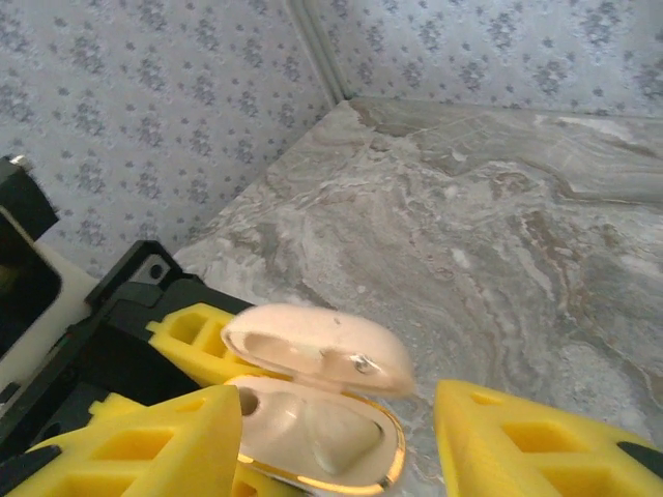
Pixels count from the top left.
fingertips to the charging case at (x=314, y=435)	0.01m
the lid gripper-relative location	left 0.01m / up 0.01m / forward 0.01m
